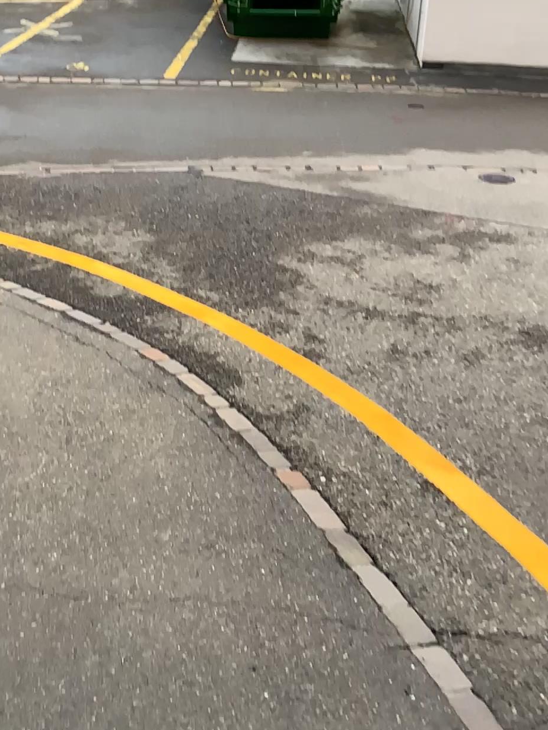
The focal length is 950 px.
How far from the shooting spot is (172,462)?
3924 millimetres

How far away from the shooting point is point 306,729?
2744mm

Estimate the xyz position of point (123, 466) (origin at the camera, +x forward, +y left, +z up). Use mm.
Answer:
(3872, 612, -413)

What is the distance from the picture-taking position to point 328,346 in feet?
16.2

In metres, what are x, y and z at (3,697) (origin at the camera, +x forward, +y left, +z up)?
(2.78, 0.78, -0.96)

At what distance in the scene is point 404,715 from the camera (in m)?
2.80

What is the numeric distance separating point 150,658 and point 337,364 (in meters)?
2.15

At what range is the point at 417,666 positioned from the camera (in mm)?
2984

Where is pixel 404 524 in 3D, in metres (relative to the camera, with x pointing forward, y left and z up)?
(3.65, -0.49, -0.59)

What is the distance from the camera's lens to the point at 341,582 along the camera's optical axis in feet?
10.9

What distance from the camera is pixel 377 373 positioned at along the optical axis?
15.5 feet

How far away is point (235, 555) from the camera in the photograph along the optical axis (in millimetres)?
3408

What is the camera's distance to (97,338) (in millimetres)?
4880
